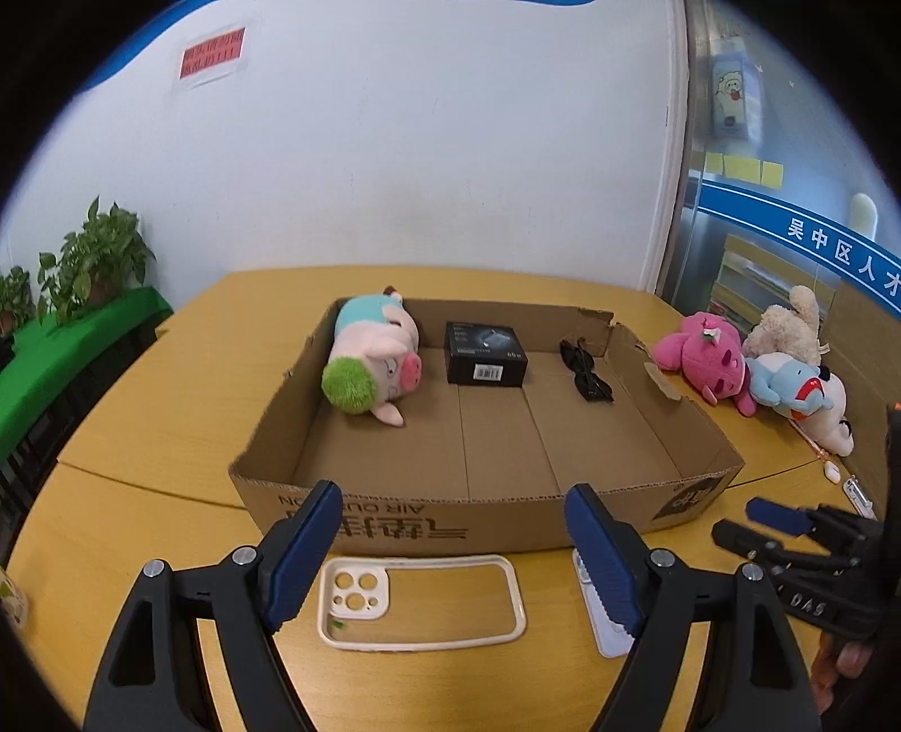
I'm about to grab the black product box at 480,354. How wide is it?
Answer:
10.4 centimeters
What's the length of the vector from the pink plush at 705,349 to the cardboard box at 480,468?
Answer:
43.6 centimeters
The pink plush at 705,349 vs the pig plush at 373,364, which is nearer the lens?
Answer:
The pig plush
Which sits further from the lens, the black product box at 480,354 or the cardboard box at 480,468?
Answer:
The black product box
